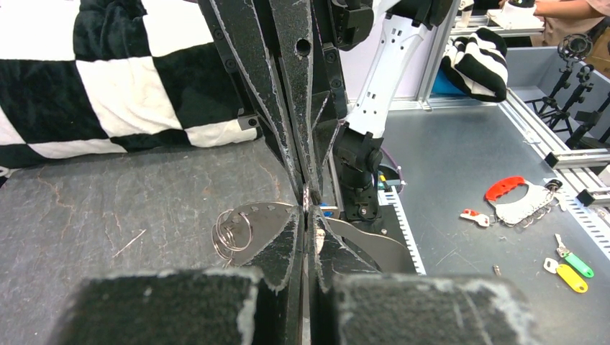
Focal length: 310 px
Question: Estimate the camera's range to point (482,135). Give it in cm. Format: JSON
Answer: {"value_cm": 78.3}

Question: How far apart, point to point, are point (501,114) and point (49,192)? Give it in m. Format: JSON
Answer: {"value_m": 1.106}

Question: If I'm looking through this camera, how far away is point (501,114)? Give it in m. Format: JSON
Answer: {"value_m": 0.846}

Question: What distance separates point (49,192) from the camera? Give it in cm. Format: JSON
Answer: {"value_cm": 64.4}

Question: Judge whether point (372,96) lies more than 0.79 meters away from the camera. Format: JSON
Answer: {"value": false}

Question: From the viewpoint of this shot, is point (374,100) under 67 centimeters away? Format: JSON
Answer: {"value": true}

